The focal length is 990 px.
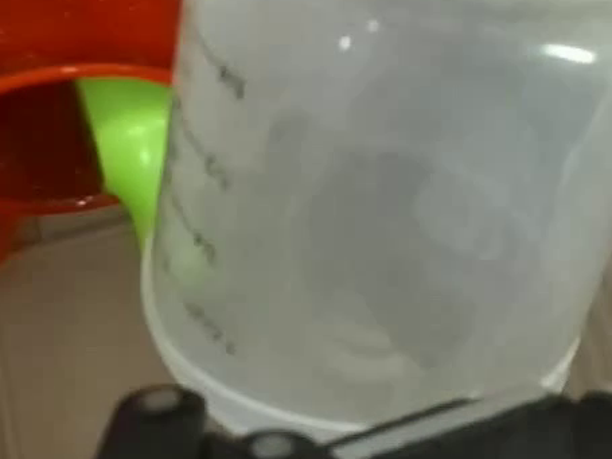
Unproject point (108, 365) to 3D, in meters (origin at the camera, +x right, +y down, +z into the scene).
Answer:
(-0.091, 0.063, 0.458)

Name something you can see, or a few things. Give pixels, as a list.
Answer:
- jug [410,162]

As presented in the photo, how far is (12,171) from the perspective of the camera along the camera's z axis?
1.030 feet

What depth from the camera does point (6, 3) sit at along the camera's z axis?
0.866 ft

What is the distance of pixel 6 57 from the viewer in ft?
0.836

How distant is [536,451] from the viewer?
13.7 cm

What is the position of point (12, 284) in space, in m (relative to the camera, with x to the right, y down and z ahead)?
(-0.138, 0.027, 0.474)

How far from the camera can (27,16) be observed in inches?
10.28

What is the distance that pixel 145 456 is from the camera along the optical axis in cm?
11.6

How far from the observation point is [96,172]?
32.7cm

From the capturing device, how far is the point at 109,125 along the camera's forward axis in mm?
269
